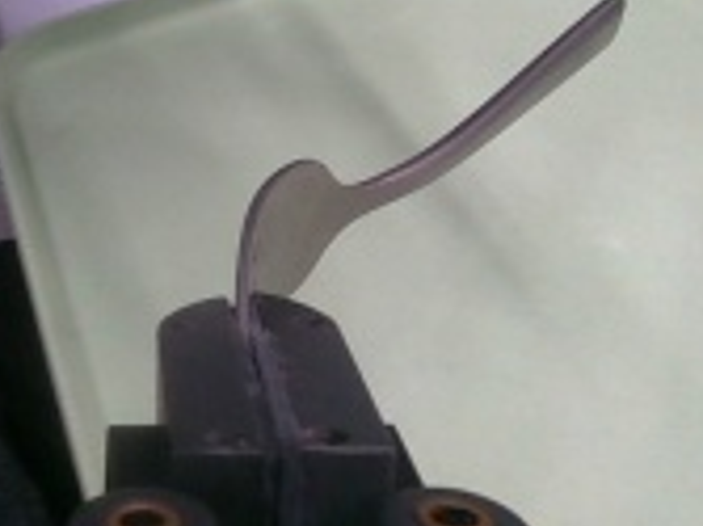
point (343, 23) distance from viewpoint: 35.6 cm
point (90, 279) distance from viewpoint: 27.4 cm
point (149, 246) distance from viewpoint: 28.3 cm
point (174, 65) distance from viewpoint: 34.3 cm
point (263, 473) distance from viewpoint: 7.9 cm
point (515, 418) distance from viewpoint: 24.2 cm
